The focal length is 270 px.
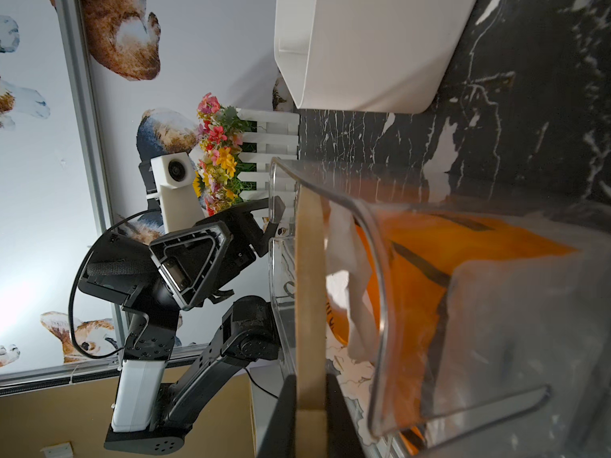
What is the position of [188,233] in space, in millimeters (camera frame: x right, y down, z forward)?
(-108, 4, 253)

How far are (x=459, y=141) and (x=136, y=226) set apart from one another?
2.234 feet

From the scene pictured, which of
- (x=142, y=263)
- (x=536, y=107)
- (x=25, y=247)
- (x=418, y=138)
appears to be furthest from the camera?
(x=25, y=247)

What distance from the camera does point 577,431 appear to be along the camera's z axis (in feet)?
0.36

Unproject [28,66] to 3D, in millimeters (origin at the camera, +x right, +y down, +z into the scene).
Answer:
(-525, -289, 527)

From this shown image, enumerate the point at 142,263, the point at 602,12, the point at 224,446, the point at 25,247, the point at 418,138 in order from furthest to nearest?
the point at 224,446 > the point at 25,247 > the point at 142,263 > the point at 418,138 > the point at 602,12

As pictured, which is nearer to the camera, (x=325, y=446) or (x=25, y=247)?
(x=325, y=446)

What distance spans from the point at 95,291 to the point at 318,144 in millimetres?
352

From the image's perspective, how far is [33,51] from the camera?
20.59 inches

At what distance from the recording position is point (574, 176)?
0.11 meters

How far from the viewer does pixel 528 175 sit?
0.13 metres

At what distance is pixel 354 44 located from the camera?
0.15 meters

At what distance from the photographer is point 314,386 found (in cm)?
7.1

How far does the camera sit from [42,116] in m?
0.55

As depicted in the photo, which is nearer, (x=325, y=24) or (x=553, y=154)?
(x=553, y=154)

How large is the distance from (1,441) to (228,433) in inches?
27.01

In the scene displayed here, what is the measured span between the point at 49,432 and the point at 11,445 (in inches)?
4.13

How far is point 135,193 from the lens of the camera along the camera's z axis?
627 millimetres

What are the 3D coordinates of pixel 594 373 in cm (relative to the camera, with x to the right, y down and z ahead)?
(11.7, 5.4, 10.4)

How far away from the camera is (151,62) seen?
57.0 centimetres

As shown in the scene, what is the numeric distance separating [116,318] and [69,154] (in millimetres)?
359

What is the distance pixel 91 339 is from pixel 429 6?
89.7cm

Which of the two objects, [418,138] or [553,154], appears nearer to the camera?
[553,154]
